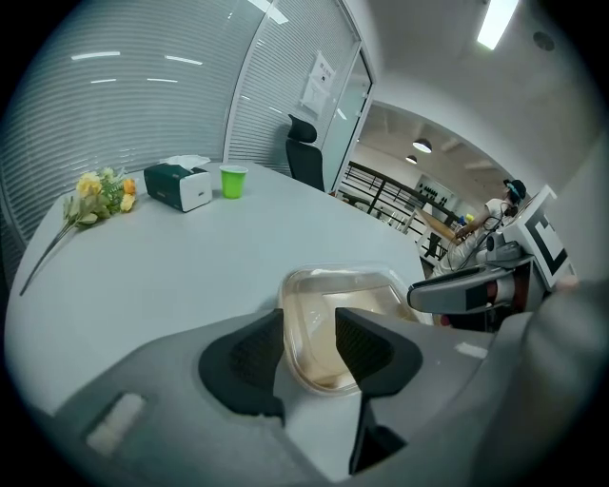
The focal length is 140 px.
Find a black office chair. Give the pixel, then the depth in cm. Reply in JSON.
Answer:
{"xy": [304, 163], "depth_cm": 92.0}

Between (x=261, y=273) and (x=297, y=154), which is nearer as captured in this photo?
(x=261, y=273)

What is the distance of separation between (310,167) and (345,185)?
1.982 m

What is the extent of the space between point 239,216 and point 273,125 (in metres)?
0.894

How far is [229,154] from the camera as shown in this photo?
2.249 ft

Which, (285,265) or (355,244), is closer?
(285,265)

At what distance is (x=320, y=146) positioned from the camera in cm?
139.5

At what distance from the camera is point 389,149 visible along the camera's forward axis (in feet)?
10.307

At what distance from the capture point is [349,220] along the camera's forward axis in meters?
0.464

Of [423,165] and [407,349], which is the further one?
[423,165]

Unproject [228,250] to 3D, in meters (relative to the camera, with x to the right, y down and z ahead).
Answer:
(-0.121, 0.016, 0.207)

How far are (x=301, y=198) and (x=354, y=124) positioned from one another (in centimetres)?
236.8

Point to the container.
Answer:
(319, 328)

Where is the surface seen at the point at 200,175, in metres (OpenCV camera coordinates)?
(-0.218, -0.134, 0.240)

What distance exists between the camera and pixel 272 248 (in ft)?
0.796

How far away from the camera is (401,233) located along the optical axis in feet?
1.767

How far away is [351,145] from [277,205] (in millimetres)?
2466

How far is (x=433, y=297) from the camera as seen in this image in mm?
109

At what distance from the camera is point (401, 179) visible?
3424 millimetres
